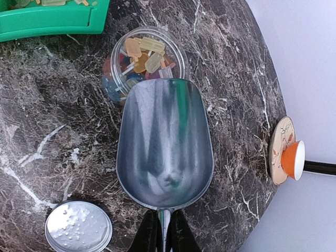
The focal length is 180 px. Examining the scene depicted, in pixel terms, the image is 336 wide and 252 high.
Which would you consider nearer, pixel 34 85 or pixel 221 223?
pixel 34 85

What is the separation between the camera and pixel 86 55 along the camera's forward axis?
0.189 metres

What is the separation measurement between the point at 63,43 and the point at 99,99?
0.268 ft

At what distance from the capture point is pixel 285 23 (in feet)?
1.185

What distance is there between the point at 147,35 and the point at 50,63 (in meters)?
0.113

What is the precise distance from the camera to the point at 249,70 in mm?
363

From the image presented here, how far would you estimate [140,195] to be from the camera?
0.087 meters

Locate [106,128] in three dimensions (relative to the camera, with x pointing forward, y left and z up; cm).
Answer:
(20.5, 6.7, -0.3)

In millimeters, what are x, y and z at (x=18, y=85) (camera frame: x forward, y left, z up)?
(148, 157, 45)

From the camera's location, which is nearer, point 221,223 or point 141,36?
point 141,36

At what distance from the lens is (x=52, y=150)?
0.172m

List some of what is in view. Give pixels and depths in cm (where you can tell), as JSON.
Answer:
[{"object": "shiny metal scoop", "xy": [164, 152], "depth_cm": 9.7}, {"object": "small clear round jar", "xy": [114, 55]}, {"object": "single open jar", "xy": [114, 68], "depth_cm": 15.6}]

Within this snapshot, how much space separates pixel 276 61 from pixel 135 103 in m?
0.530

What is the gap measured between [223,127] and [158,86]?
0.230m

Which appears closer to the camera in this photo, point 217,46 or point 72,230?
point 72,230

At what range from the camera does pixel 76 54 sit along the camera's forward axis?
0.597 feet

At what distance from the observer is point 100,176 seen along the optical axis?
202 millimetres

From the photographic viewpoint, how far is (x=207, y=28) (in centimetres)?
29.3
